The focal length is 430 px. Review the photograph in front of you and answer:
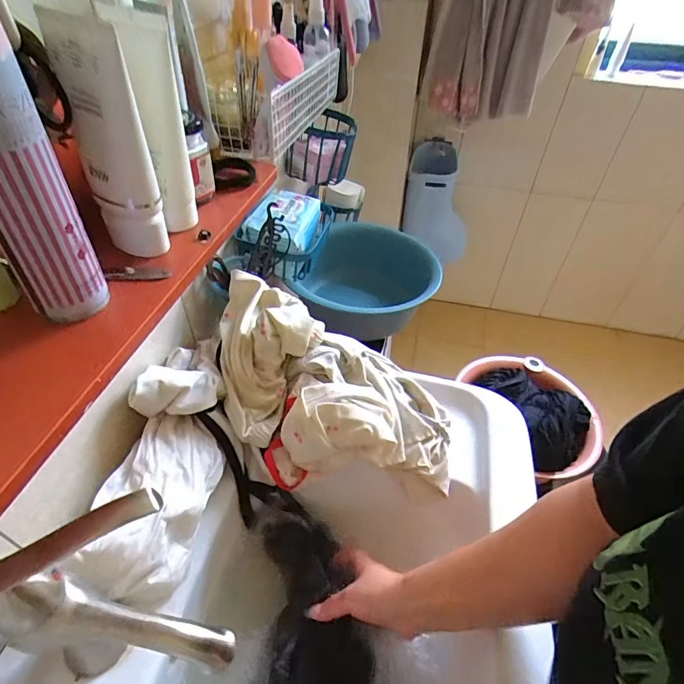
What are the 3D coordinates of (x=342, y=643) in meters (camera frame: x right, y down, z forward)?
(0.000, 0.315, 0.443)

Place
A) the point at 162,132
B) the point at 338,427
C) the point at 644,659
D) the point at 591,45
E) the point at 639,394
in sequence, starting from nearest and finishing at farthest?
the point at 644,659 → the point at 162,132 → the point at 338,427 → the point at 591,45 → the point at 639,394

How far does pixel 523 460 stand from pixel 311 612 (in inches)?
13.12

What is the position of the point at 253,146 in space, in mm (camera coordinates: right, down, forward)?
(-101, -224, 488)

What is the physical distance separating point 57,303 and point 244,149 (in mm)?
311

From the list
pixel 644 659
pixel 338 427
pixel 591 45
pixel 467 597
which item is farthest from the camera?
pixel 591 45

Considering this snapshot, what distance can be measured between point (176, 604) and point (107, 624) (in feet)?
0.417

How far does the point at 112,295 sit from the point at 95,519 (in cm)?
15.3

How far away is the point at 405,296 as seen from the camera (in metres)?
1.020

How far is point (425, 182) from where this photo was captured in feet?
4.587

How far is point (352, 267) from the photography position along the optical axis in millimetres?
969

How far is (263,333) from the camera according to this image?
0.481 m

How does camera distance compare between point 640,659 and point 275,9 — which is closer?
point 640,659

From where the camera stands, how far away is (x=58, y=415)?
0.865 feet

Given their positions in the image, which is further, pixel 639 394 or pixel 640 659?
pixel 639 394

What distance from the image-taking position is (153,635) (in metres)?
0.295

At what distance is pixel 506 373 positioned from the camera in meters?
1.002

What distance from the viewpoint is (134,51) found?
0.280 meters

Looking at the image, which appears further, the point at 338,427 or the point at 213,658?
the point at 338,427

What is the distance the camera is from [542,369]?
101.4 centimetres

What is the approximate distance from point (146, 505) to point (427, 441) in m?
0.329

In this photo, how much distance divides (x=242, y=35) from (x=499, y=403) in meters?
0.577

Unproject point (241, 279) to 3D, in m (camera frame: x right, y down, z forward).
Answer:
(-0.135, -0.084, 0.573)
